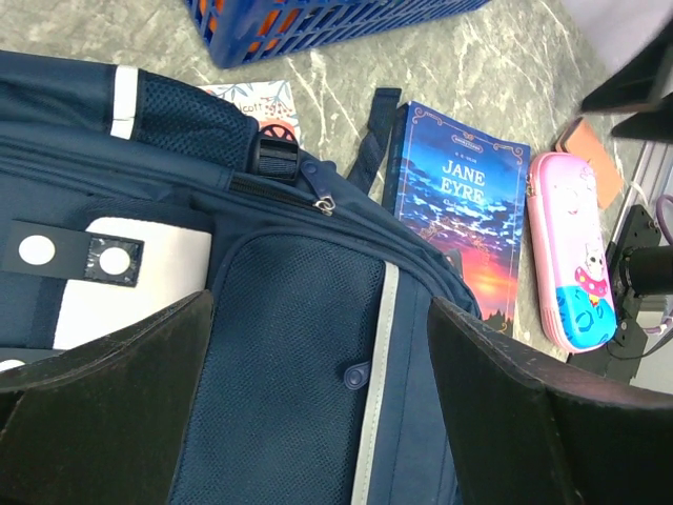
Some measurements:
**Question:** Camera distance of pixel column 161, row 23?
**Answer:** 0.312m

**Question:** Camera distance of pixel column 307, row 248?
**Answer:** 0.236m

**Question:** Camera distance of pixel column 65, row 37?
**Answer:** 0.281m

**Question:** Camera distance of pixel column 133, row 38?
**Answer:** 0.301m

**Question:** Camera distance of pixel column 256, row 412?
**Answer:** 0.222m

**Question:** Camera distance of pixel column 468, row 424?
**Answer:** 0.101m

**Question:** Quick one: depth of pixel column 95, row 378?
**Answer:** 0.077m

